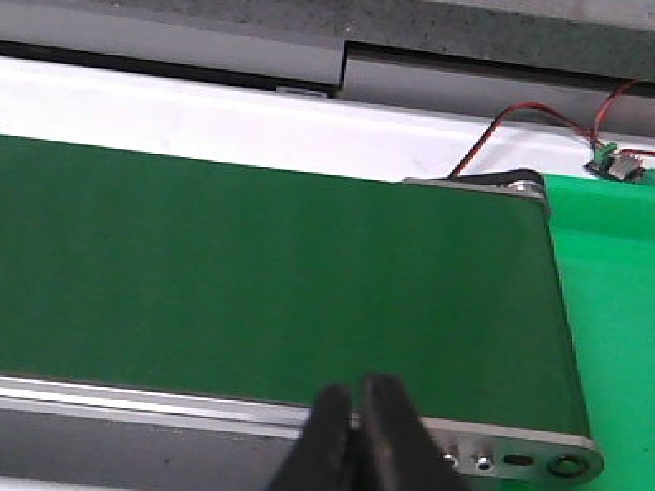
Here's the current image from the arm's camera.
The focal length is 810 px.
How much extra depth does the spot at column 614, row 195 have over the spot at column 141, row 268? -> About 0.120 meters
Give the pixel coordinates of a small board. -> column 606, row 159
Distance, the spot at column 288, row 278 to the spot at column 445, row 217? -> About 0.089 meters
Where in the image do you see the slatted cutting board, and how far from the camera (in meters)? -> Not visible
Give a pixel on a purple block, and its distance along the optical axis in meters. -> Not in the image
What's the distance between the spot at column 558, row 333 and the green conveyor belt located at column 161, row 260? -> About 0.177 meters
